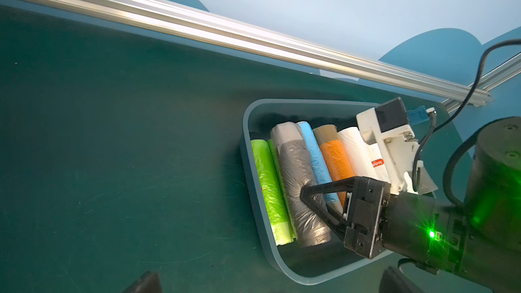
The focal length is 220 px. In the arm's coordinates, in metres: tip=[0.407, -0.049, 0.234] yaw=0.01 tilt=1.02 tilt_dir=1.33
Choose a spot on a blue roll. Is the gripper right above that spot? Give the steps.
Blue roll: pixel (321, 172)
Where the gripper would land: (200, 277)
Error right in the picture ≈ 0.134 m
Error up in the picture ≈ 0.118 m
Picture right, in the arm's axes = (cos(yaw), sin(yaw)) = (cos(0.01), sin(0.01)) = (1.000, 0.010)
Picture up, in the arm's axes = (-sin(yaw), cos(yaw)) = (-0.010, 1.000)
Move = error right · picture right + error up · picture up = 0.134 · (1.000, 0.010) + 0.118 · (-0.010, 1.000) = (0.133, 0.119) m
Target = tip + move = (0.407, -0.049) + (0.133, 0.119) = (0.540, 0.070) m
Distance to move = √(0.133² + 0.119²) = 0.178 m
Lined up (within 0.02 m)? 0.178 ≥ 0.02, so no
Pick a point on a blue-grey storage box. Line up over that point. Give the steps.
Blue-grey storage box: pixel (317, 111)
Where the gripper would land: (200, 277)
Error right in the picture ≈ 0.164 m
Error up in the picture ≈ 0.248 m
Picture right, in the arm's axes = (cos(yaw), sin(yaw)) = (cos(0.01), sin(0.01)) = (1.000, 0.010)
Picture up, in the arm's axes = (-sin(yaw), cos(yaw)) = (-0.010, 1.000)
Move = error right · picture right + error up · picture up = 0.164 · (1.000, 0.010) + 0.248 · (-0.010, 1.000) = (0.162, 0.250) m
Target = tip + move = (0.407, -0.049) + (0.162, 0.250) = (0.569, 0.201) m
Distance to move = √(0.162² + 0.250²) = 0.298 m
Lined up before the move (within 0.02 m)? 0.298 ≥ 0.02, so no
